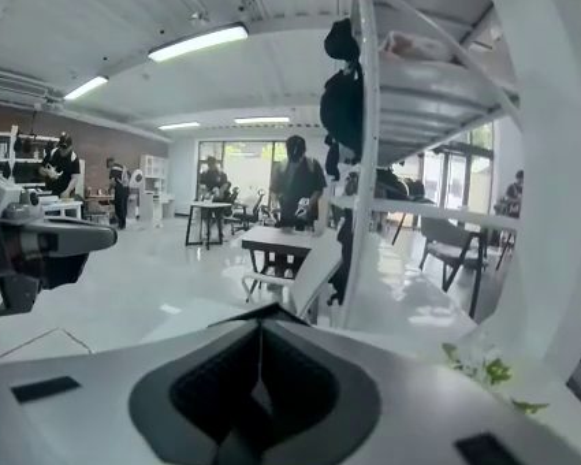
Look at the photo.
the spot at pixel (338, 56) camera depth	69.7 cm.
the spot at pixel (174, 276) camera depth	226.5 cm.
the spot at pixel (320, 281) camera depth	54.2 cm.
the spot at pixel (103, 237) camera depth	18.0 cm.
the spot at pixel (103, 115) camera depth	327.3 cm.
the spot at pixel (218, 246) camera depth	359.9 cm.
